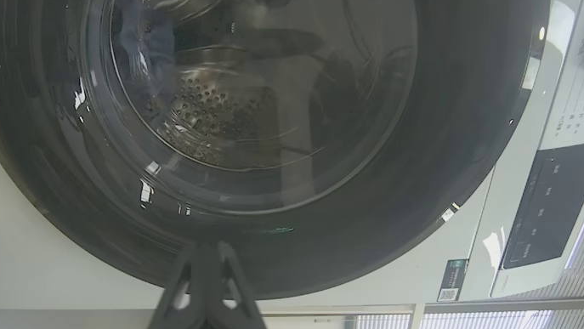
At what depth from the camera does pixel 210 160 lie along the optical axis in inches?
16.71

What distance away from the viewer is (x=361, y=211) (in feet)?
1.35

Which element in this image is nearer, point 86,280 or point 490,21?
point 490,21

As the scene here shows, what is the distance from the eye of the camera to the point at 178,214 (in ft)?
1.36

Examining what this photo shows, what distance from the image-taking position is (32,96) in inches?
12.96

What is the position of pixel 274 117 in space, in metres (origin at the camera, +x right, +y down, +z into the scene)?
(-0.017, -0.045, 0.409)

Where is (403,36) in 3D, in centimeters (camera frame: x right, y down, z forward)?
(9.2, -10.8, 37.1)

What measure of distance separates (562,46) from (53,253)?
546mm

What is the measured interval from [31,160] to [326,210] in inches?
11.30

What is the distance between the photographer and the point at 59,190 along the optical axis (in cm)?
36.6

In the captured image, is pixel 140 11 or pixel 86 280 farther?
pixel 86 280

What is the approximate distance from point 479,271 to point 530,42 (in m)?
0.26

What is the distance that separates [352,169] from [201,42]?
18.6cm

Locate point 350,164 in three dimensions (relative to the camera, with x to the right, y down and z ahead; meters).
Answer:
(0.054, 0.001, 0.408)

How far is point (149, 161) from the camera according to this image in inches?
16.34

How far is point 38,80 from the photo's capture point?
12.86 inches

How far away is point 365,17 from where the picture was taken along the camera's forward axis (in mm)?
371

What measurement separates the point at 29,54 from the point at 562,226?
55.3 centimetres

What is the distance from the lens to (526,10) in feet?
1.09

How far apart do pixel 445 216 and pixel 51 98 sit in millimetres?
370
